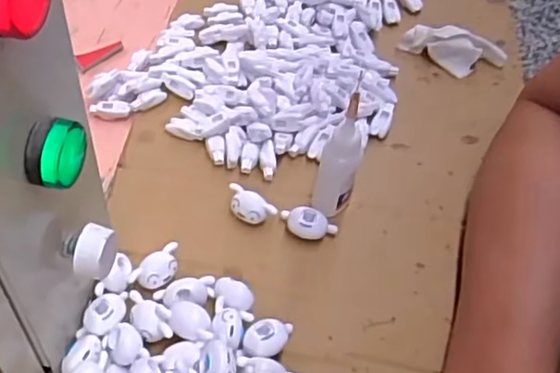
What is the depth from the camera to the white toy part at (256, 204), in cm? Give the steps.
Edge pixels: (230, 184), (277, 215)
Real size across the view: about 3.5 cm
Size in pixels = sqrt((277 - 230)^2 + (215 - 184)^2) = 56 px
Focal length: about 630 px
Distance = focal length * real size / size in pixels = 630 * 3.5 / 56 = 39.4 cm
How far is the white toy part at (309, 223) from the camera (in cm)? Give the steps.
Edge pixels: (286, 226), (337, 226)
Real size across the view: about 3.1 cm
Size in pixels = 337 - 286 = 51 px
Distance = focal length * real size / size in pixels = 630 * 3.1 / 51 = 38.3 cm
